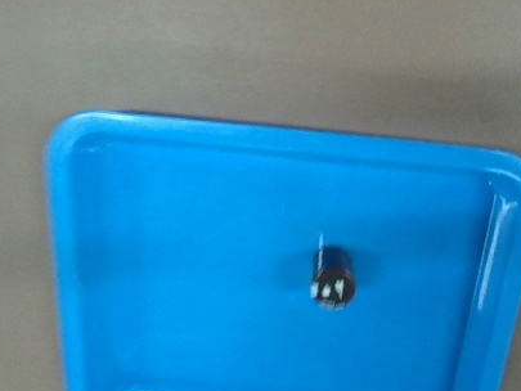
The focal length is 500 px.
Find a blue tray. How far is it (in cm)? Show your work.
Location: (191, 224)
Opposite edges: (56, 272), (514, 316)
Apparent size = √((514 - 56)² + (316 - 272)²) = 460 px
True size ≈ 33.1 cm
Distance = focal length · true size / apparent size = 500 · 33.1 / 460 = 36.0 cm
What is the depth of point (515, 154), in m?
0.328
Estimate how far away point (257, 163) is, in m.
0.354
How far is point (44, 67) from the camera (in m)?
0.331
